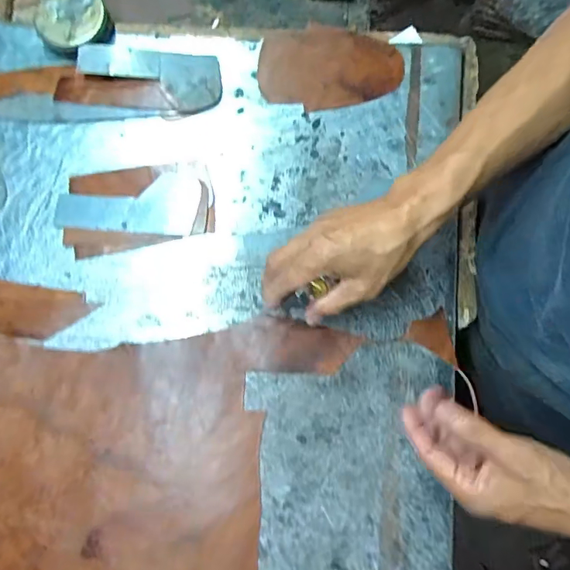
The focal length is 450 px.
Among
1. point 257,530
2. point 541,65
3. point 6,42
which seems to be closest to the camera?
point 541,65

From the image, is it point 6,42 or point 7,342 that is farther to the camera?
point 6,42

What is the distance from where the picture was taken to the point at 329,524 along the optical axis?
387 mm

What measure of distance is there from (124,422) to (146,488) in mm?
61

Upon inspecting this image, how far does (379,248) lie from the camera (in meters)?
0.34

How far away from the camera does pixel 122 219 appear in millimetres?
445

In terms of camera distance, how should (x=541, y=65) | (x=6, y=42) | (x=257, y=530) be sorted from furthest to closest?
1. (x=6, y=42)
2. (x=257, y=530)
3. (x=541, y=65)

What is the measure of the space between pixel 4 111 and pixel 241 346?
1.186 feet

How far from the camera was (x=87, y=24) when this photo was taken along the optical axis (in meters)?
0.47

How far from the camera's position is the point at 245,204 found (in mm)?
456

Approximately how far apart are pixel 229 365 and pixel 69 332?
157mm

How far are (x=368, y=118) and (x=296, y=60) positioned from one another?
0.10 meters

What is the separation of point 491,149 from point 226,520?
0.37 m

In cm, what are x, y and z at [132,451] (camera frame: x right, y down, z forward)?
(-13.7, 14.9, 40.0)

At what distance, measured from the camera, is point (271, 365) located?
0.42 metres

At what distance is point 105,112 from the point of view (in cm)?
47.5

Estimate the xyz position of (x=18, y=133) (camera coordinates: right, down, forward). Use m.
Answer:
(-0.283, -0.161, 0.475)

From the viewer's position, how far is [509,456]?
298 millimetres

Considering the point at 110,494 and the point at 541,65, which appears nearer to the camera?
the point at 541,65

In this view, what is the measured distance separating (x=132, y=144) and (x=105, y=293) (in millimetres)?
160

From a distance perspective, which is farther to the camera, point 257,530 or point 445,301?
point 445,301

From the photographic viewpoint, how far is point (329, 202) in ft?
1.48

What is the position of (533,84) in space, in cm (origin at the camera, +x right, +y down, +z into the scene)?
(17.9, -14.4, 32.2)
